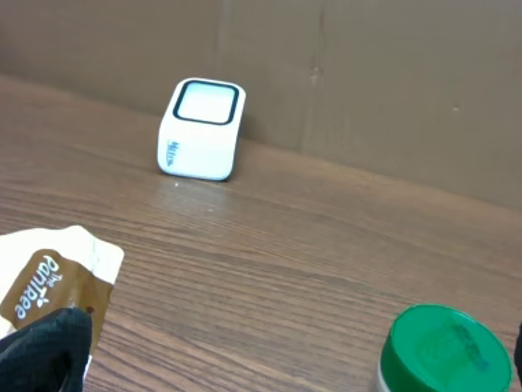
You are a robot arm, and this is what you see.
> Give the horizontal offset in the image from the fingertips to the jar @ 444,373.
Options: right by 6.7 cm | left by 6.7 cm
right by 6.7 cm
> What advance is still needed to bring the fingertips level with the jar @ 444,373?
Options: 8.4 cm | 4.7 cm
8.4 cm
